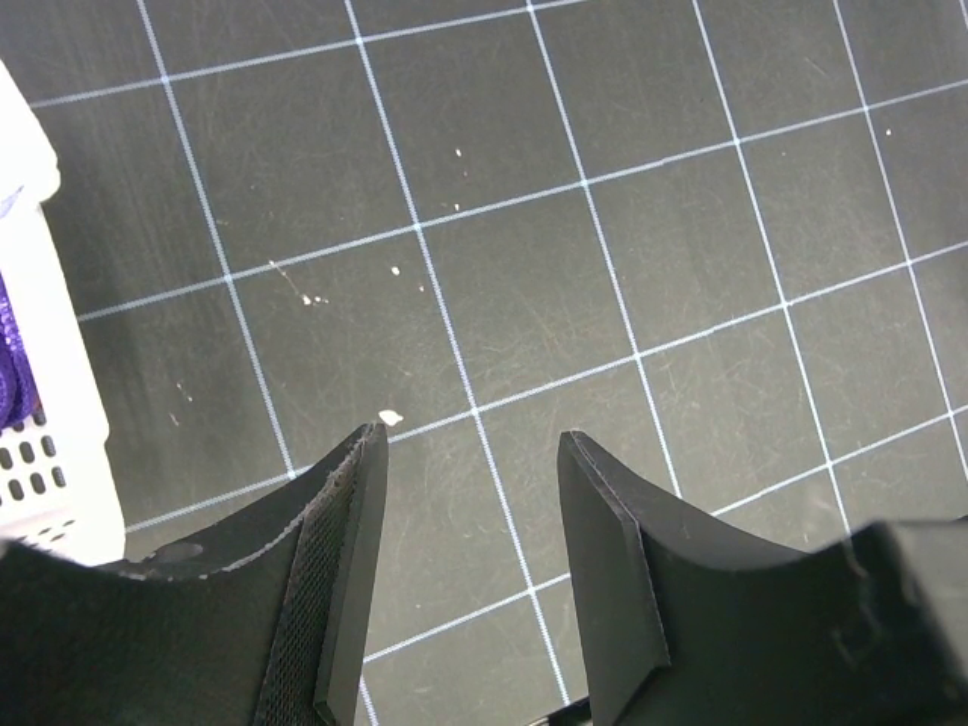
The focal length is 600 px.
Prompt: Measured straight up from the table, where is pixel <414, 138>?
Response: It's 0.0 centimetres up.

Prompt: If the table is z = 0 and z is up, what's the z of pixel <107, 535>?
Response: Its height is 10.3 centimetres.

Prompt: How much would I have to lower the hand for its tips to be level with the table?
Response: I'd estimate 18.3 centimetres.

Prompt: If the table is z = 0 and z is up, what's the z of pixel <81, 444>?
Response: Its height is 10.5 centimetres.

